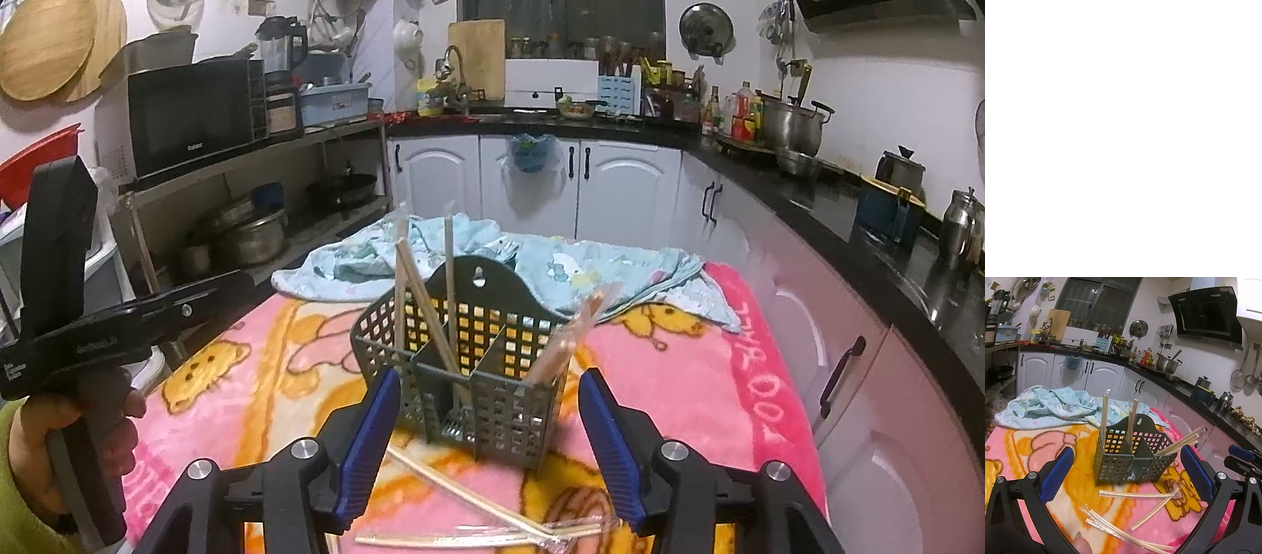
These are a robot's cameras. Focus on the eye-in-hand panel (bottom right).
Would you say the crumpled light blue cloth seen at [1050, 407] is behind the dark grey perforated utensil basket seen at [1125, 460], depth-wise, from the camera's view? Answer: yes
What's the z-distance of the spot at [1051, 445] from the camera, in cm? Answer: 33 cm
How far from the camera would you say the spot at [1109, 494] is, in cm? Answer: 25 cm
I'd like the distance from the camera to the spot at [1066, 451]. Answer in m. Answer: 0.10 m
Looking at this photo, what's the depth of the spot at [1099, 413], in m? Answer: 0.52 m
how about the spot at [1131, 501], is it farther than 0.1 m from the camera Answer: yes
